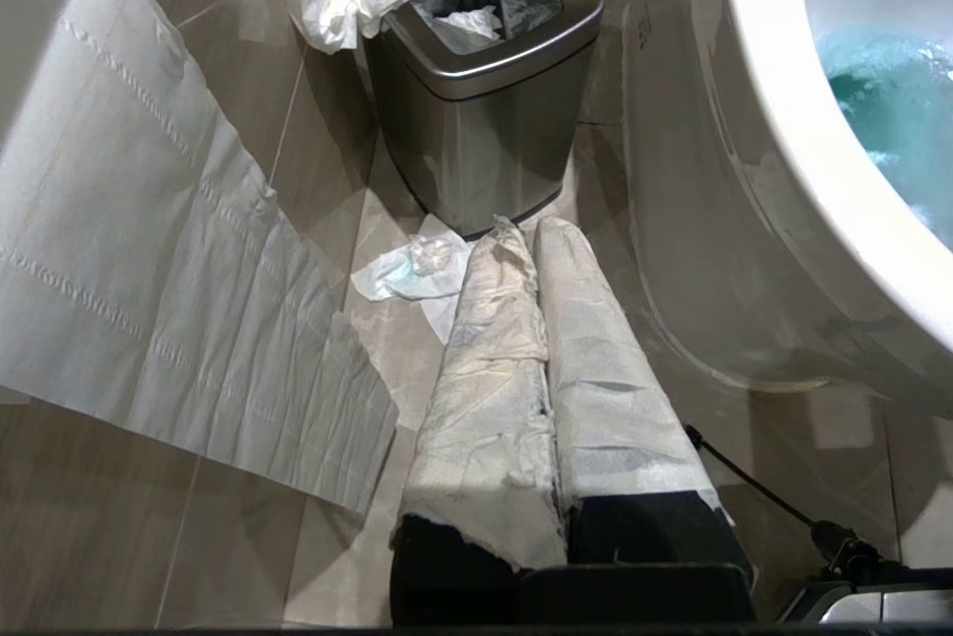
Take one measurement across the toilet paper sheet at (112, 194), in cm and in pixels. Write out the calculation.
Actual size ≈ 10.6 cm
Edge pixels: (48, 401), (168, 18)
Size in pixels = sqrt((168 - 48)^2 + (401 - 18)^2) = 401 px
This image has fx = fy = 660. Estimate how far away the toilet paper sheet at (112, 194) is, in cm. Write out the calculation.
Depth = focal length * actual size / size in pixels = 660 * 10.6 / 401 = 17.4 cm
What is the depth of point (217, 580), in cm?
49.5
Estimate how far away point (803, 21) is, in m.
0.399
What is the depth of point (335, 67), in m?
0.676
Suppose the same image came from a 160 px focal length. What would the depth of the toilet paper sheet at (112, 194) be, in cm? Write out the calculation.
Depth = focal length * actual size / size in pixels = 160 * 10.6 / 401 = 4.2 cm
